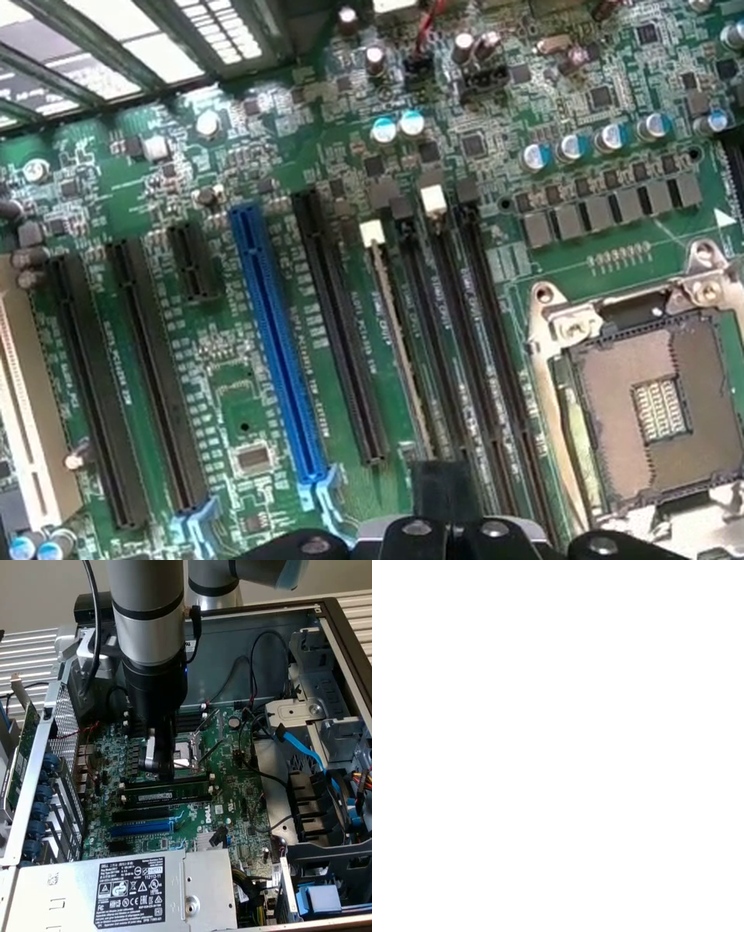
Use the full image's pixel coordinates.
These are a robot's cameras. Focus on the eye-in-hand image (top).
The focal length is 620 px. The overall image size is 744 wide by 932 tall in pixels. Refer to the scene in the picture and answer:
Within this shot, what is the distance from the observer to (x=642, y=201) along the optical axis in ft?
0.656

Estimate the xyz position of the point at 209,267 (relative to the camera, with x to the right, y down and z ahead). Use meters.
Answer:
(-0.053, -0.004, 0.203)

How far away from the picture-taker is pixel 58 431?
204mm

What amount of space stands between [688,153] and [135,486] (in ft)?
0.701

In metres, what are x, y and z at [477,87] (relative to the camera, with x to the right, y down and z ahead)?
(0.034, -0.061, 0.193)

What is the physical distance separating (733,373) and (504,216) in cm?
9.4

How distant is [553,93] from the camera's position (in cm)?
20.2

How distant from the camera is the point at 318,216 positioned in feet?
0.642

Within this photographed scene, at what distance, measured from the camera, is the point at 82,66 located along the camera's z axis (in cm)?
16.9

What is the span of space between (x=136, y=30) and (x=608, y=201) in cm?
15.1

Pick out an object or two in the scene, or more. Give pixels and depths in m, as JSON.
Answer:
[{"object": "ram", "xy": [398, 338], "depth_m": 0.204}, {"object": "open socket", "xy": [665, 408], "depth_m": 0.206}]

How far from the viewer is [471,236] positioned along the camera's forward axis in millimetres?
199

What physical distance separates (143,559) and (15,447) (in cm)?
5.5

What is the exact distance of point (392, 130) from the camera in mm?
196

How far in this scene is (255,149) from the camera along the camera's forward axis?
0.205 metres
